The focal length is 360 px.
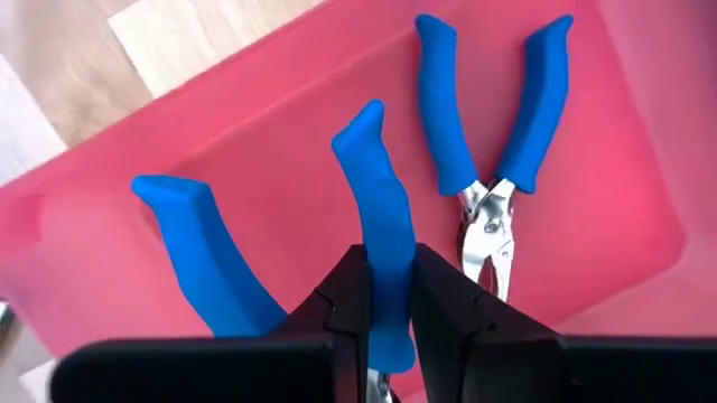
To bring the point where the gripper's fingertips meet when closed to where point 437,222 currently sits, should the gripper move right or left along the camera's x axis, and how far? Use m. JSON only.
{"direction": "right", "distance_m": 0.028}

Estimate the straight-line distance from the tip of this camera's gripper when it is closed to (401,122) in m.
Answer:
0.077

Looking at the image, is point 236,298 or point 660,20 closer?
point 236,298

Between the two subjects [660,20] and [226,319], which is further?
[660,20]

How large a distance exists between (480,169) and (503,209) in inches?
0.84

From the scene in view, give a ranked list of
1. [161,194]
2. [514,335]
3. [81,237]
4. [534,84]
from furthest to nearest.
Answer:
[81,237] > [534,84] > [161,194] > [514,335]

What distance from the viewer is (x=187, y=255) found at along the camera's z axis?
0.317ft

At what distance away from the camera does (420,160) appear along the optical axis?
0.168 meters

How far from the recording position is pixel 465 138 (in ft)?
0.539

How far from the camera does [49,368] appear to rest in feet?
0.607

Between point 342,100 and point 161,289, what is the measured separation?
0.128 meters

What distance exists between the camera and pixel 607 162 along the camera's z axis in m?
0.170

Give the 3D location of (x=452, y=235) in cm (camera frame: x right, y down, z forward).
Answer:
(4.5, 1.7, 17.4)

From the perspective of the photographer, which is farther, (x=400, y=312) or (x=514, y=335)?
(x=400, y=312)

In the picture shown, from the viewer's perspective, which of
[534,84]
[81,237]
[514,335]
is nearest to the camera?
[514,335]

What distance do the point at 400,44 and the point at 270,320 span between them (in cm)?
12.6

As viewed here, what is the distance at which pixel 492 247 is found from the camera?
0.160 meters

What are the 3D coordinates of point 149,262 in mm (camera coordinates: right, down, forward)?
(-102, 31, 177)

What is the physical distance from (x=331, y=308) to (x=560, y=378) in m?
0.039

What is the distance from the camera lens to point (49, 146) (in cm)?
16.6

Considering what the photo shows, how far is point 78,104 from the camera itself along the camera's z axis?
6.40 inches

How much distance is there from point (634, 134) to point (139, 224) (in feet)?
0.777

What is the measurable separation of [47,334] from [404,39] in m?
0.227

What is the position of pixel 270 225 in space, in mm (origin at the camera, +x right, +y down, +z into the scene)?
(-41, 12, 174)

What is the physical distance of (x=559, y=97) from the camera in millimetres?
150

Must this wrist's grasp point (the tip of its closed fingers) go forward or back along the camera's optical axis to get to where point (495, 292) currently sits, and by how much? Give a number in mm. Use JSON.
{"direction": "forward", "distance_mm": 55}

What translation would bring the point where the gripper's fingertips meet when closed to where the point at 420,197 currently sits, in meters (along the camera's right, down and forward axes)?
(0.019, -0.019, 0.062)
